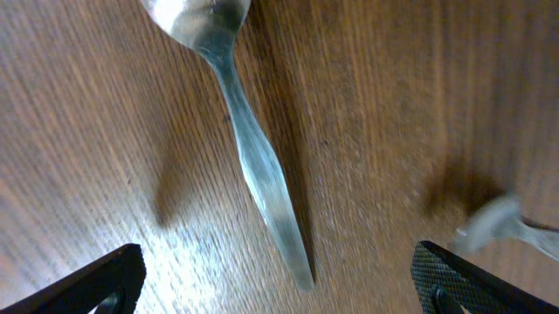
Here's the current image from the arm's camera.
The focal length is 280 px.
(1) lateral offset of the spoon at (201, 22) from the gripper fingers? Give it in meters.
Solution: left by 0.020
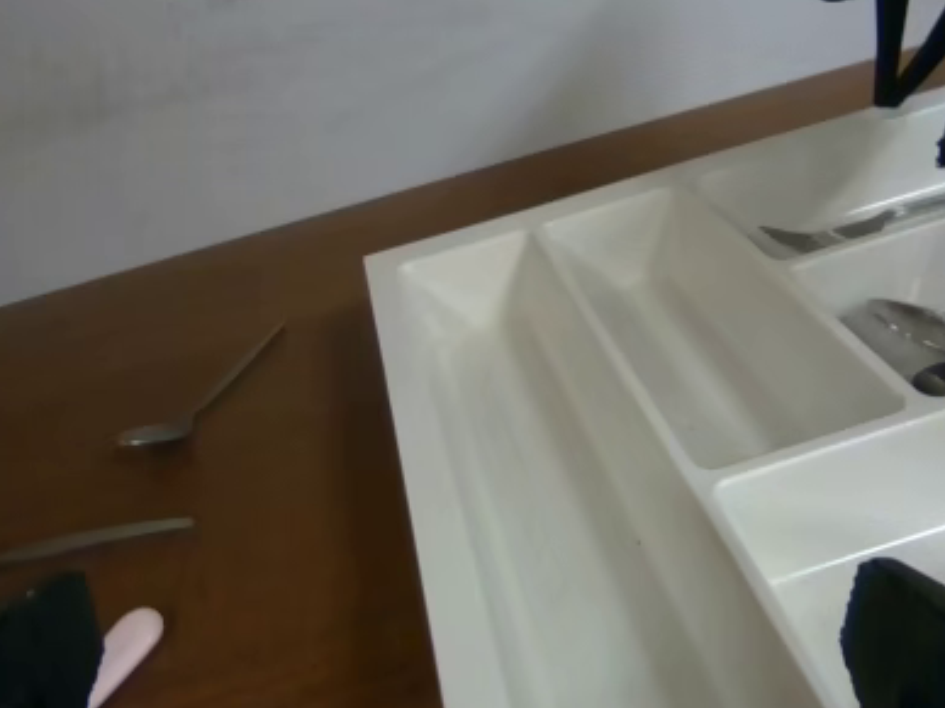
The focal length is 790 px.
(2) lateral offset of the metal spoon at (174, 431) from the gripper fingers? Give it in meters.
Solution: left by 0.161
